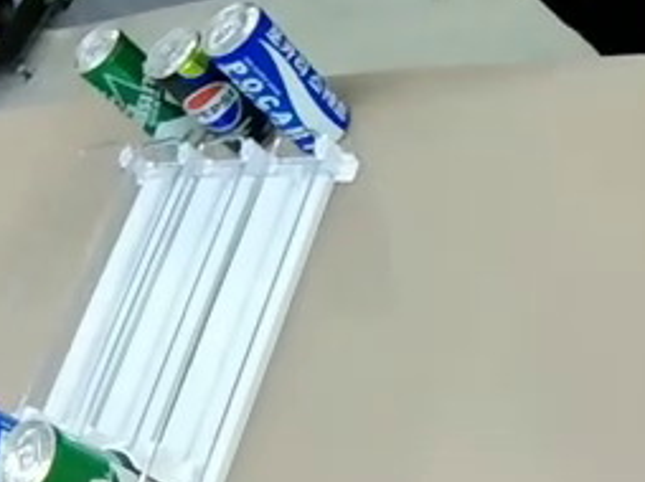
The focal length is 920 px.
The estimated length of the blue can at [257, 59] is 13.2 cm.
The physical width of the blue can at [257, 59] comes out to 4.9 cm.
